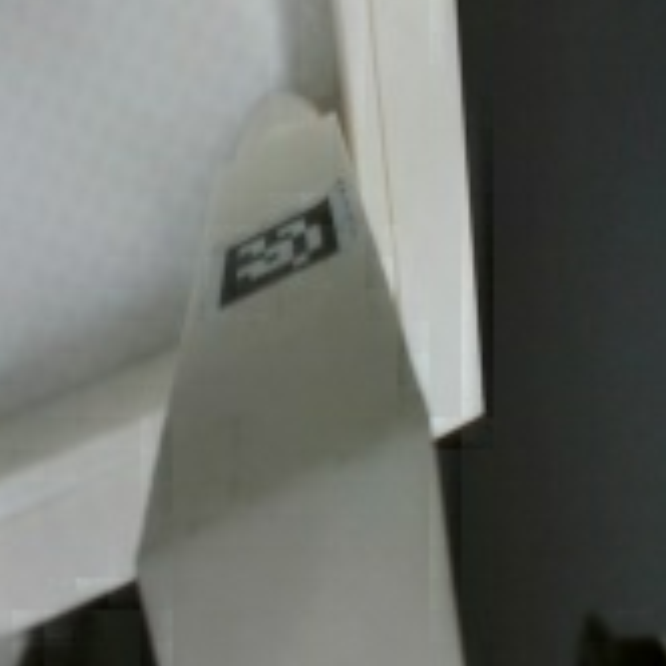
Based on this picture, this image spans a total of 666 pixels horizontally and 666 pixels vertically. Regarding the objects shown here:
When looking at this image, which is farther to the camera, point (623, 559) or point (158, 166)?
point (623, 559)

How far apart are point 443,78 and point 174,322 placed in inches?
3.54

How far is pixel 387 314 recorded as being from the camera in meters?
0.083

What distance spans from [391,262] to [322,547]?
4.30 inches

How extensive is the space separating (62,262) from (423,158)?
107 mm

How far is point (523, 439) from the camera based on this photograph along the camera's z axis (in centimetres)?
22.2

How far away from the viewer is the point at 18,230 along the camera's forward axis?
184 millimetres

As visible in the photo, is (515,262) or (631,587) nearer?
(515,262)

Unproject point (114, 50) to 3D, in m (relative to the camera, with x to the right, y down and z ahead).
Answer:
(-0.062, -0.045, 0.177)

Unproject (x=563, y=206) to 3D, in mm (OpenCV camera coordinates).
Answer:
(73, -23, 206)

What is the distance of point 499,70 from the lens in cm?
19.4

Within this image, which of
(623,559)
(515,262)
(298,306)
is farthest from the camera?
(623,559)

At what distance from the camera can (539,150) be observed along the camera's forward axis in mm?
201

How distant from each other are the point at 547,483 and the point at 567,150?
0.219 feet

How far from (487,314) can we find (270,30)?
87 mm

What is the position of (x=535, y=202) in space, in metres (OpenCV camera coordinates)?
(0.064, -0.023, 0.204)

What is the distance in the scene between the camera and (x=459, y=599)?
0.764 feet

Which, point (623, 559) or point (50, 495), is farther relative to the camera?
point (623, 559)

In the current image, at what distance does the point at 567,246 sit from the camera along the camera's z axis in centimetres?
20.9

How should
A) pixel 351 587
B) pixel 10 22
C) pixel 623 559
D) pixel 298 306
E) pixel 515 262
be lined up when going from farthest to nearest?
pixel 623 559 > pixel 515 262 > pixel 10 22 > pixel 298 306 > pixel 351 587

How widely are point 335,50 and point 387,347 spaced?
11.6cm

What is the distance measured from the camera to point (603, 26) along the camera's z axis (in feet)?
0.641

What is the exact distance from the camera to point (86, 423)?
17.9 cm
